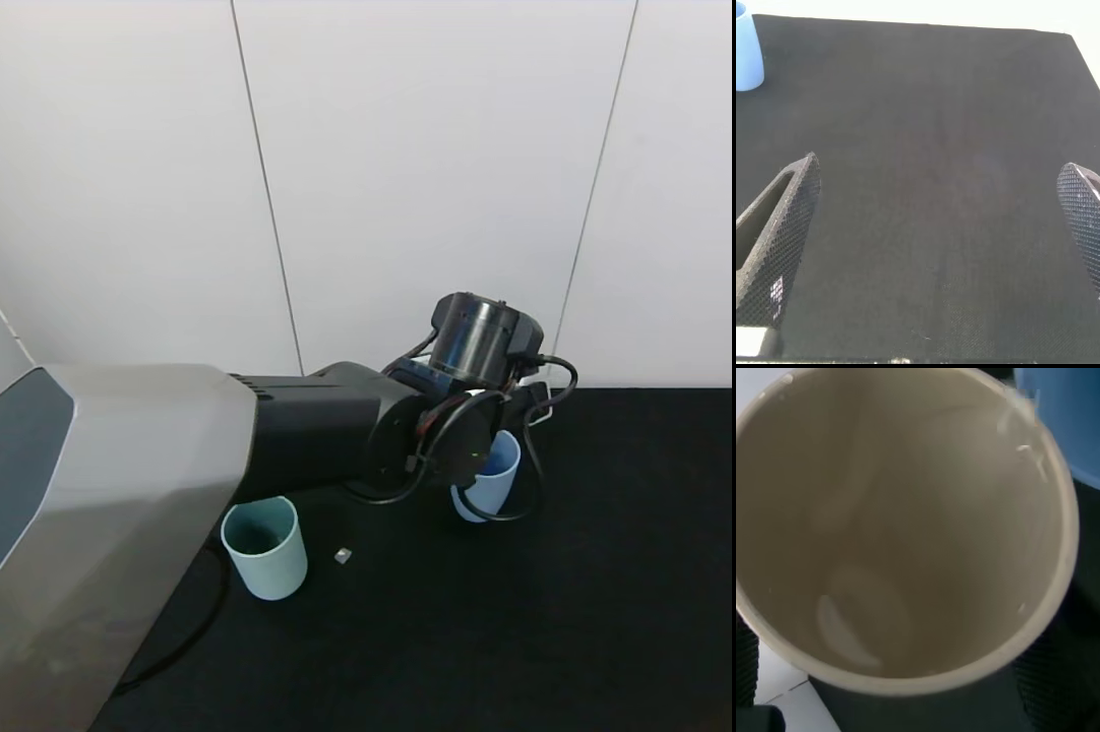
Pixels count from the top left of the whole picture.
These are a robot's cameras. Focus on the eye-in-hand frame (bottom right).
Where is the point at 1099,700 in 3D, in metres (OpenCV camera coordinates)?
(0.031, 0.027, 0.075)

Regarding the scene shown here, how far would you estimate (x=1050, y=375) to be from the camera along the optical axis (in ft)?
0.468

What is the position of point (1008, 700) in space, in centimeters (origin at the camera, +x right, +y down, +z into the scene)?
(6.6, 11.4, 30.6)

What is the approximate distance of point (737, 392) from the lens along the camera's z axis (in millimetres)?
289

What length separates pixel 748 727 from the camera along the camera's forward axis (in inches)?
2.31

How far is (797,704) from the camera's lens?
652mm

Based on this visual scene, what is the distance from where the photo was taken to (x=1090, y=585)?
0.748 feet

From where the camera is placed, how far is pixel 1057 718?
0.285 ft

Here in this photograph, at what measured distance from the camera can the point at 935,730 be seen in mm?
396

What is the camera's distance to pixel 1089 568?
0.226 m

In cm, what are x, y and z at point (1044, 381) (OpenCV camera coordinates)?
(4.3, -5.8, 14.0)

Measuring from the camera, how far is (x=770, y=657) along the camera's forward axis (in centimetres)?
56.7
